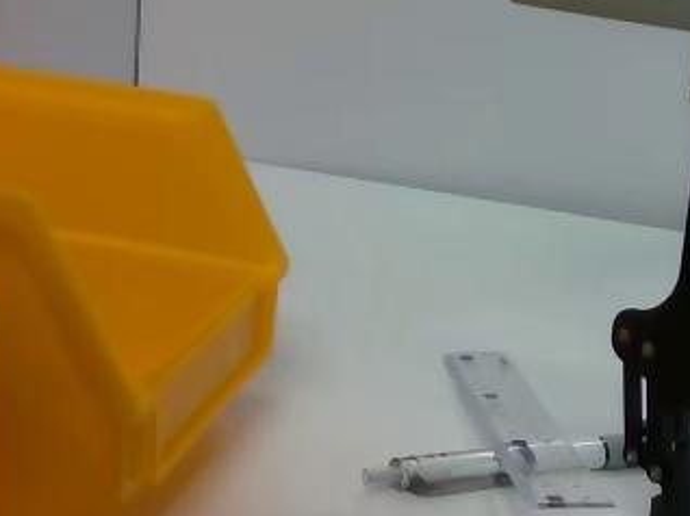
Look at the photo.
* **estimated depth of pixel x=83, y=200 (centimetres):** 51.4
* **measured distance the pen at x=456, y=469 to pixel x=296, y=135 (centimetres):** 40.8
